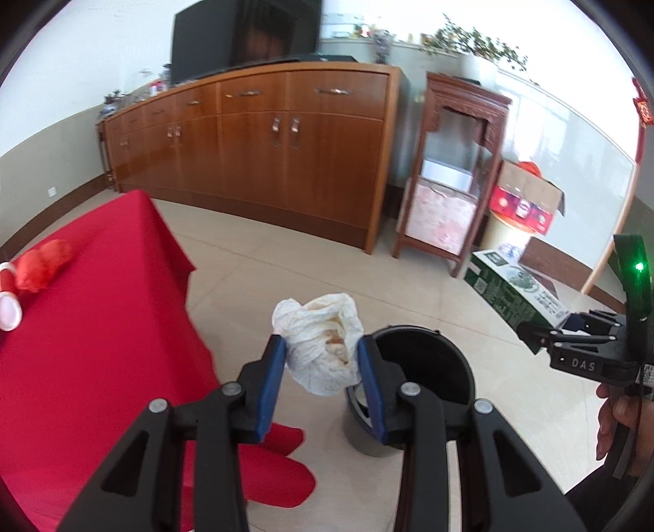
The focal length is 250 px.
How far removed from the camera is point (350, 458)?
0.455 meters

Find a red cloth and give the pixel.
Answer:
(82,327)

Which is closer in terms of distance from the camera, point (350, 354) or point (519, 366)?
point (350, 354)

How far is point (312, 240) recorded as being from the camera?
43.78 inches

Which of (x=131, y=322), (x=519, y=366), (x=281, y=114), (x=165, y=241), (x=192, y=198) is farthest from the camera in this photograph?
(x=192, y=198)

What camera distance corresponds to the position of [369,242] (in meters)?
1.024

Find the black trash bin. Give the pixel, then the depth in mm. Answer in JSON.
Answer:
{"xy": [425, 368], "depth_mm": 482}

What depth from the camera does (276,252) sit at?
1037 millimetres

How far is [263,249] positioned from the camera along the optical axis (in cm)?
104.9

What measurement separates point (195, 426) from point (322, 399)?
0.572m

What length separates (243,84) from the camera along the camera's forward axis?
2.583 ft

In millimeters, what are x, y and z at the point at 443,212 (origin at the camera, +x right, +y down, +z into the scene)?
(482, -256, 857)

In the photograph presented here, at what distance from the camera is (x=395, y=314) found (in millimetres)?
806

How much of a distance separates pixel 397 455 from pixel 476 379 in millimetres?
348

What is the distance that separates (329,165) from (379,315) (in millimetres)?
589

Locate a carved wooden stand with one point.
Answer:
[454,164]

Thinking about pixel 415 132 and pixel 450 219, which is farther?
pixel 415 132

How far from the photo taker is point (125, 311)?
0.572 feet

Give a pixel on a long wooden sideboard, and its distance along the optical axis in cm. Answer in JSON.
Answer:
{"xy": [266, 143], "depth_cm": 93.5}

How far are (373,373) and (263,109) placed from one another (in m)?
1.075

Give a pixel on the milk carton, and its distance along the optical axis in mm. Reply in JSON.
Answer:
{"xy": [515, 287], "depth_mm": 186}

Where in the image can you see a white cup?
[8,311]

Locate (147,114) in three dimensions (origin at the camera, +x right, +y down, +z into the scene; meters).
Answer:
(-1.099, -1.050, 1.046)
